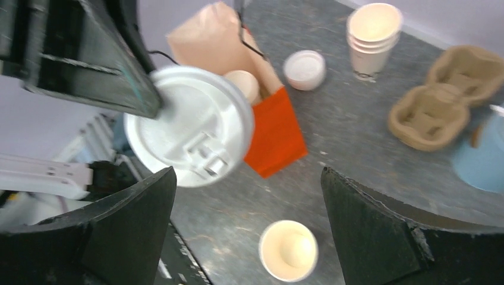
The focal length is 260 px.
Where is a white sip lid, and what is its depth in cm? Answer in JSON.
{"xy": [305, 62], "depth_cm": 59.9}
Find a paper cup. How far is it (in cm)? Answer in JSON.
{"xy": [287, 243], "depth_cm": 41.8}
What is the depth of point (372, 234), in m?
0.09
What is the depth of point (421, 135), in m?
0.48
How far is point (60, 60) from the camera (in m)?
0.16
